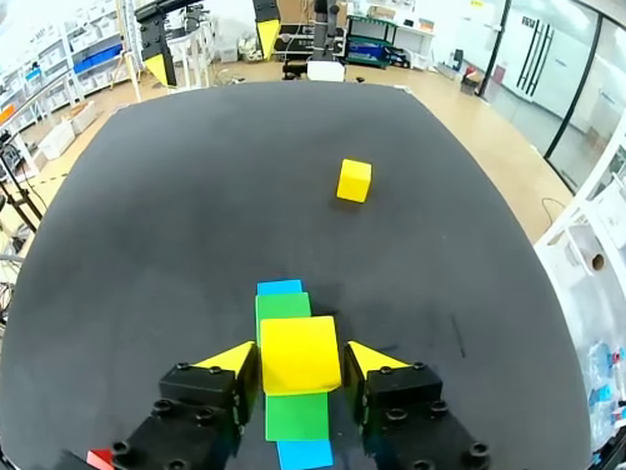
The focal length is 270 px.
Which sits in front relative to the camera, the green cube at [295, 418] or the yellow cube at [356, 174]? The green cube.
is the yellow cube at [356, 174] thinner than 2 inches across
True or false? True.
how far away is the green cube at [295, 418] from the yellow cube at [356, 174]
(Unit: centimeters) 22 centimeters.
